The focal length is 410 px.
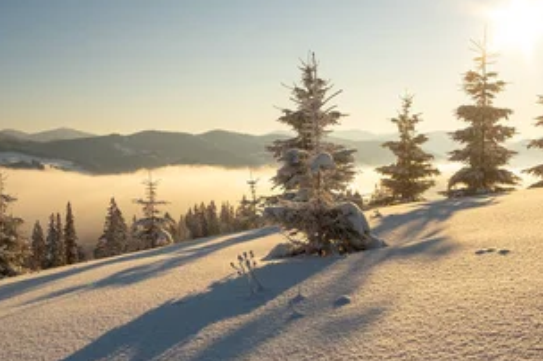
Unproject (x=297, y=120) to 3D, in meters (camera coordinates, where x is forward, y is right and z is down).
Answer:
(21.32, 0.95, -2.75)

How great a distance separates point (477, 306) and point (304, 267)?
3165 millimetres

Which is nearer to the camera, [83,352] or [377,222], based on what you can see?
[83,352]

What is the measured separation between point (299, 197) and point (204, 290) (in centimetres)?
299

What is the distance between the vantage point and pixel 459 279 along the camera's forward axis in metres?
5.35

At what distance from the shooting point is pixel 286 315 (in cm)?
468

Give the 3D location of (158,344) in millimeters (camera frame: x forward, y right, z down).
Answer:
(4091, -1221, 1758)

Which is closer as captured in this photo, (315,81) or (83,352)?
(83,352)

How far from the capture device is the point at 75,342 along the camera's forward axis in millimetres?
4216

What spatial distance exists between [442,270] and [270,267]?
268 centimetres

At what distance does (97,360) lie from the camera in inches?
147

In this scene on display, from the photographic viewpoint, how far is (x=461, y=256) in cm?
648

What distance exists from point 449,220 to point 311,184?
12.1ft

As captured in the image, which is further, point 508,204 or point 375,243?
point 508,204

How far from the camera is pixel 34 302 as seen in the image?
6295 mm

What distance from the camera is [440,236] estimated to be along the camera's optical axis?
8.31 meters

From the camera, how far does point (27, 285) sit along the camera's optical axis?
347 inches

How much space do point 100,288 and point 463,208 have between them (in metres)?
9.54

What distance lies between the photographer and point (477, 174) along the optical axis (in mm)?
24163

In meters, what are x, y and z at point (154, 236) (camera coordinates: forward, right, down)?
(30.11, -9.11, 4.43)

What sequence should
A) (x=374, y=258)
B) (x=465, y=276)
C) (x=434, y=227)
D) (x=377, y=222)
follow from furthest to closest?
1. (x=377, y=222)
2. (x=434, y=227)
3. (x=374, y=258)
4. (x=465, y=276)

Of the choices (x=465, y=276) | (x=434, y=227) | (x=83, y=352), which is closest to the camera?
(x=83, y=352)

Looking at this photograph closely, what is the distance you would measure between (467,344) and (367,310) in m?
1.18
